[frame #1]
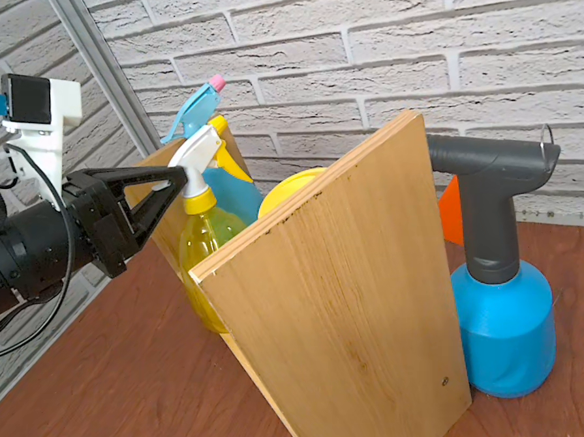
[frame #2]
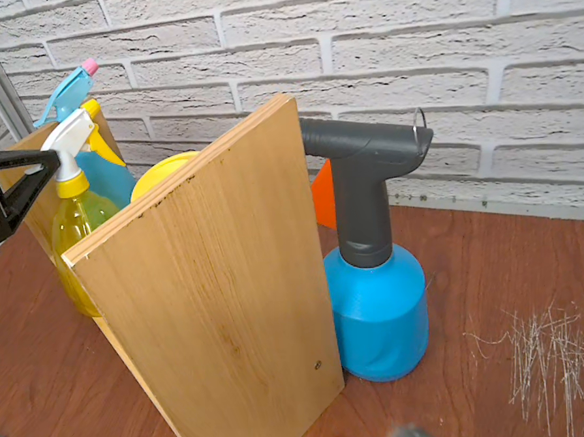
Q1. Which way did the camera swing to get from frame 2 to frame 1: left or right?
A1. left

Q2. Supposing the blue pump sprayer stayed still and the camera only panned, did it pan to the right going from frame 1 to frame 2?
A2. yes

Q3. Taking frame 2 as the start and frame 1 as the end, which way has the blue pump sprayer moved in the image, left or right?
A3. right

